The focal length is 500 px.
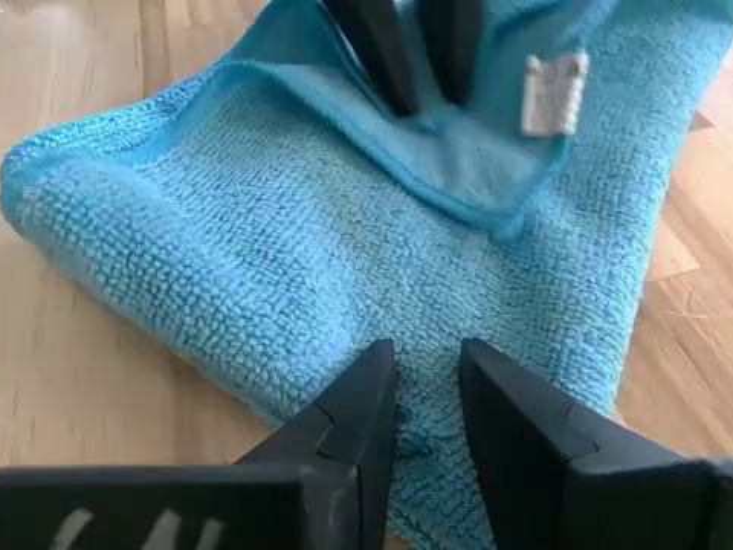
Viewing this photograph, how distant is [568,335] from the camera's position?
0.102 m

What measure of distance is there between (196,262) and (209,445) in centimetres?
3.8

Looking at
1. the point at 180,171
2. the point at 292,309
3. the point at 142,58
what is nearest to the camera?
the point at 292,309

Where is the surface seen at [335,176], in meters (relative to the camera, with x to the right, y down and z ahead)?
(-0.008, -0.026, 0.130)

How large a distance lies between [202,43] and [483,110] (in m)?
0.113

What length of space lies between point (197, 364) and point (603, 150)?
4.39 inches

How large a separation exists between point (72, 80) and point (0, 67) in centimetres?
2.8

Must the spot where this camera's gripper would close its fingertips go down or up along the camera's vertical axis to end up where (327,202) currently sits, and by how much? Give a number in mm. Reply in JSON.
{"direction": "up", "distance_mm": 37}

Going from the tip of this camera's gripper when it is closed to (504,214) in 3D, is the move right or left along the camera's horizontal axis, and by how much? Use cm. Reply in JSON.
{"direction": "right", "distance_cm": 1.9}

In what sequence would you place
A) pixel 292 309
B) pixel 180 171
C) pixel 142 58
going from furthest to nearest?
pixel 142 58 > pixel 180 171 > pixel 292 309

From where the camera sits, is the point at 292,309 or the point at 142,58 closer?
the point at 292,309

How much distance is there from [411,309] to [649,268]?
66 mm

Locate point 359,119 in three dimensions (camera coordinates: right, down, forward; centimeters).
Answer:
(-0.2, -4.3, 13.7)

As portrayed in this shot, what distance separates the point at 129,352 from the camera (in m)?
0.113

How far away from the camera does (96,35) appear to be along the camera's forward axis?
0.190 metres

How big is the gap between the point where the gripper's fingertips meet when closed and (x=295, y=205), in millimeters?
50

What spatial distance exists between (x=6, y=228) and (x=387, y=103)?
10.9 centimetres

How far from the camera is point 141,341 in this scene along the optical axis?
11.4cm

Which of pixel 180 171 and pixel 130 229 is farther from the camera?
pixel 180 171

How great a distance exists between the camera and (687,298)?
0.120 m

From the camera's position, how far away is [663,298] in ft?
0.393

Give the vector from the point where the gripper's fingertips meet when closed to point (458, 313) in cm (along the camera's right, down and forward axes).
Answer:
(0.6, -1.0, 0.0)

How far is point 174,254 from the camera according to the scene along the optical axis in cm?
10.6

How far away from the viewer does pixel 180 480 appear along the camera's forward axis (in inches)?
1.40

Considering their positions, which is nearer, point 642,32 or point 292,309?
point 292,309

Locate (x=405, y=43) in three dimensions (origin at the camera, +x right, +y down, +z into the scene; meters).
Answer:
(0.012, -0.068, 0.144)

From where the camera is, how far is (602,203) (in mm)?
118
